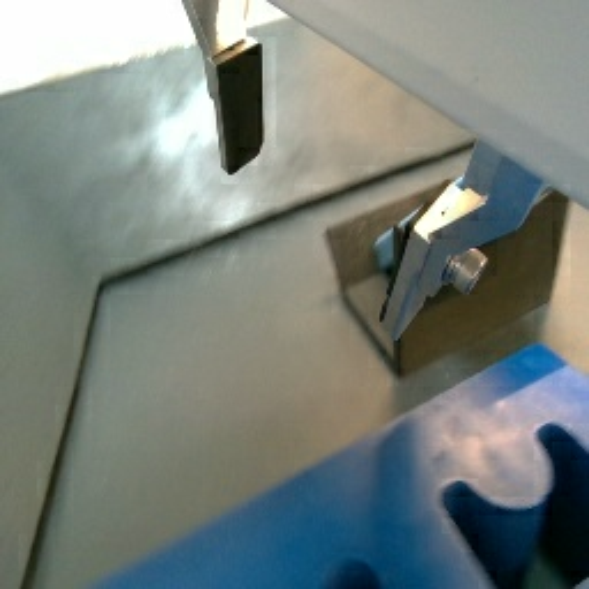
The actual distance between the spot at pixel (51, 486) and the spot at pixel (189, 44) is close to 0.389 m.
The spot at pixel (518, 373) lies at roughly 0.141 m from the camera.
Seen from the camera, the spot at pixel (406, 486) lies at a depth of 0.119 m.
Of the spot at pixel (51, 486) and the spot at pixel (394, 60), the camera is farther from the spot at pixel (51, 486).
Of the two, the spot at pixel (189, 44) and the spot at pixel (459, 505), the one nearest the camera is the spot at pixel (459, 505).
